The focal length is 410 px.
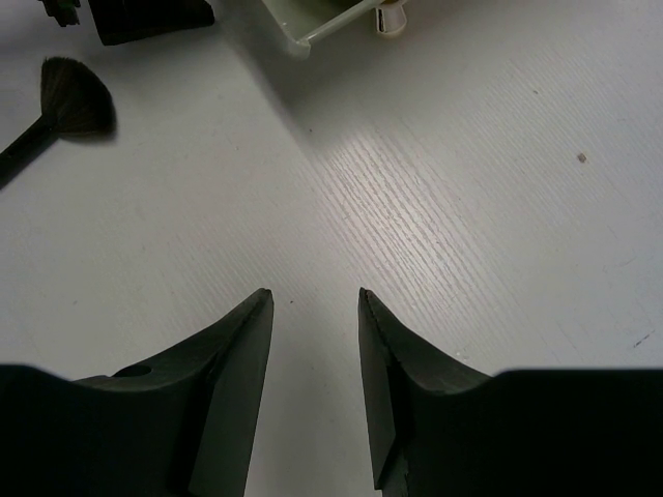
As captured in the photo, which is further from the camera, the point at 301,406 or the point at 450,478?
the point at 301,406

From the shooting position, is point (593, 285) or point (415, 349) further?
point (593, 285)

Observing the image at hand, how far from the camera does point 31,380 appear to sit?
3.5 cm

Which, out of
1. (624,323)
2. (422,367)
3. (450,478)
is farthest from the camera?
(624,323)

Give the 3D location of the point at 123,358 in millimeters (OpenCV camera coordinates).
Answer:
(-146, 73, 283)

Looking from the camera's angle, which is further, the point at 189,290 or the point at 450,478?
the point at 189,290

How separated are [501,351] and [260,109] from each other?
0.24 meters

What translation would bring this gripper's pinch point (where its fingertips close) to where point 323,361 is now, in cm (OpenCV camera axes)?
(0.1, 5.6, 12.6)

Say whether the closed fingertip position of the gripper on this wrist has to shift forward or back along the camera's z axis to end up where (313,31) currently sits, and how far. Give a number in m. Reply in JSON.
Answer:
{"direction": "forward", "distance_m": 0.044}

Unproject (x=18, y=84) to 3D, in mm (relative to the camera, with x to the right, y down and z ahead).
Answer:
(-236, -128, 301)

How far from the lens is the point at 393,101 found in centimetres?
28.5

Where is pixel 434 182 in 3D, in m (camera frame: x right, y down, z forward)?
(0.071, -0.050, 0.280)

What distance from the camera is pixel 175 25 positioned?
0.933 feet

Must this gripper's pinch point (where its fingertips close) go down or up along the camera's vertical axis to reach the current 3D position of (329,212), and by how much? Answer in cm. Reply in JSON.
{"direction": "up", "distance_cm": 4.6}

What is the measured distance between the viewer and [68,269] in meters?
0.29

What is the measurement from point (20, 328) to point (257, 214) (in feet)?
0.63

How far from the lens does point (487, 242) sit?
10.82 inches

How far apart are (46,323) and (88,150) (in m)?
0.13

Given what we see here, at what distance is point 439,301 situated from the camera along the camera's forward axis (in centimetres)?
27.4

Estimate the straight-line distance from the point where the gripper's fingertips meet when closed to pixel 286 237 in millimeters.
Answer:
138

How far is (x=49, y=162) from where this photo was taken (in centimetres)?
29.6

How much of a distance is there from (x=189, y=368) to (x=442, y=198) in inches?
9.23

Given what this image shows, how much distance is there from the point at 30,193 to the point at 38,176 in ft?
0.04

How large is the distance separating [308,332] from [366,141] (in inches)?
5.47

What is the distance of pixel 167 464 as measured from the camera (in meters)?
0.06

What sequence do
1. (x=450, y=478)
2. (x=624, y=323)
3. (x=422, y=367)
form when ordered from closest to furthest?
1. (x=450, y=478)
2. (x=422, y=367)
3. (x=624, y=323)

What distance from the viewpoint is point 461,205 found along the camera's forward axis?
277mm
